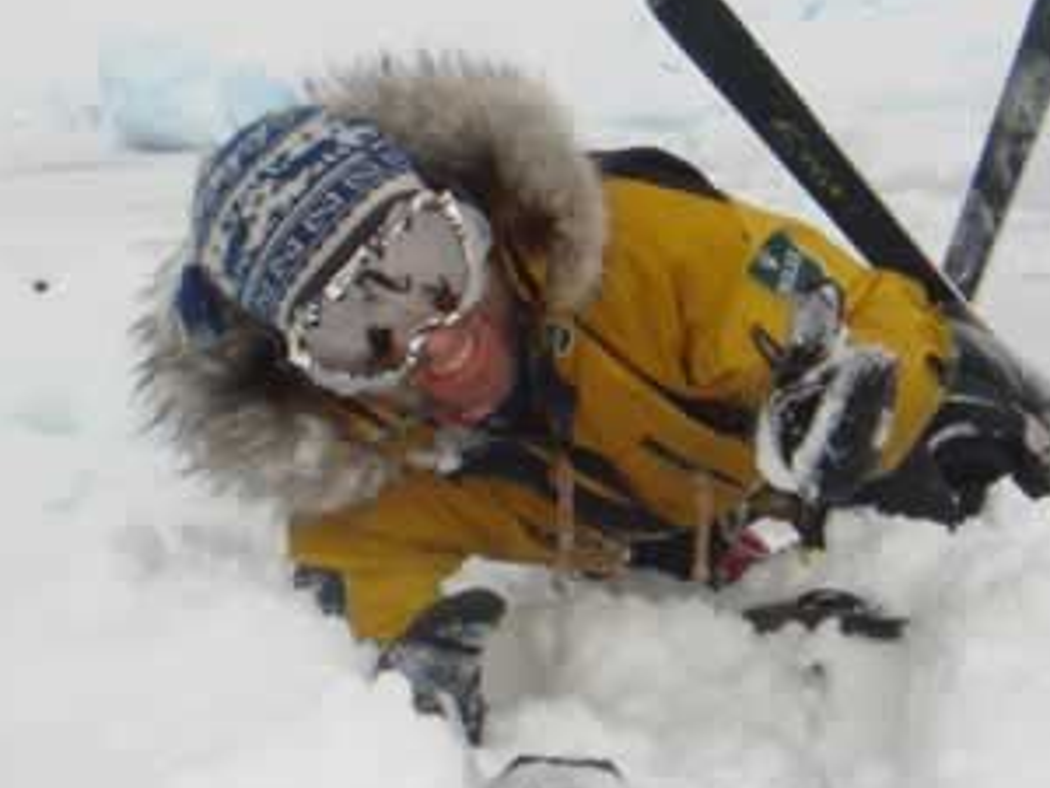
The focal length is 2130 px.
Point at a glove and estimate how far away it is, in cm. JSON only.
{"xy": [824, 404], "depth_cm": 213.2}
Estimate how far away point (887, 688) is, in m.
2.09
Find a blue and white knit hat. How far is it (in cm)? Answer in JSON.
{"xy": [285, 211], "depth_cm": 199.8}
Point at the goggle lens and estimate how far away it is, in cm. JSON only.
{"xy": [393, 295], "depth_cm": 203.1}
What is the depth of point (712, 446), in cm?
234.5
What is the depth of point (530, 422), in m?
2.28
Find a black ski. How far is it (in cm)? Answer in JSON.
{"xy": [817, 141], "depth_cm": 301.2}
